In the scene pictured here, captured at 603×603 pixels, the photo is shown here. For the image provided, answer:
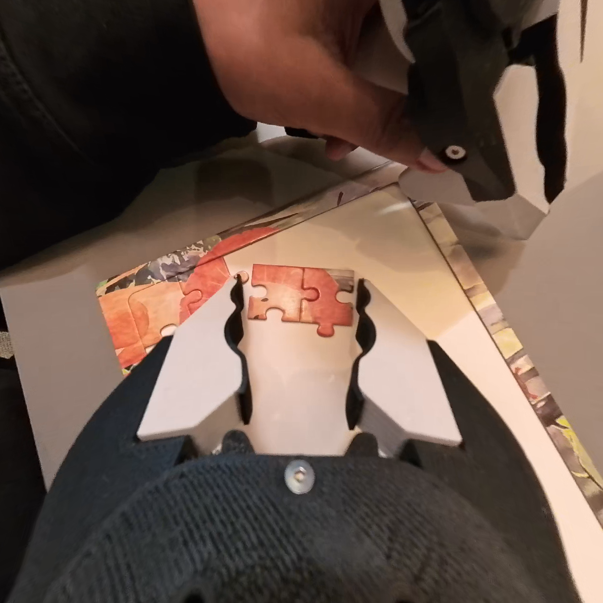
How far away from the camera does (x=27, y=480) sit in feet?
0.45

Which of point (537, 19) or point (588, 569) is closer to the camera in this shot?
point (537, 19)

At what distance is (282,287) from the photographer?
156 millimetres

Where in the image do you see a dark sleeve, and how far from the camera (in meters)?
[98,98], 0.108 meters

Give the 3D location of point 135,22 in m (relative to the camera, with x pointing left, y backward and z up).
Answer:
(0.061, -0.093, 0.103)

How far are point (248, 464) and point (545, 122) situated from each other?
0.550 ft

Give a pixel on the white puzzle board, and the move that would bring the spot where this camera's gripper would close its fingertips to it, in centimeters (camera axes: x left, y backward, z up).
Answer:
(375, 235), offset (-4.7, -0.8, 2.8)

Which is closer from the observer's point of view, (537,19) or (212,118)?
(537,19)

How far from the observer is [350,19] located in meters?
0.09

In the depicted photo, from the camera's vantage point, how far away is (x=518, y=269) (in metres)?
0.16

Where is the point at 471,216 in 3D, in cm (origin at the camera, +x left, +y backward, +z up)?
(-10.9, -16.2, 5.4)

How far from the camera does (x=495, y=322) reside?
150 mm

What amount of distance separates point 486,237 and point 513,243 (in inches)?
0.65

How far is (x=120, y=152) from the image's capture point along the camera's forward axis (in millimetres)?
129

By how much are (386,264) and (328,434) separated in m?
0.10

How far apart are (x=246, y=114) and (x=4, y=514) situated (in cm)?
22.4

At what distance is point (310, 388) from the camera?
14.5cm

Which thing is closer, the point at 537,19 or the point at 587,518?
the point at 537,19

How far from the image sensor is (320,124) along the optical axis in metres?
0.10
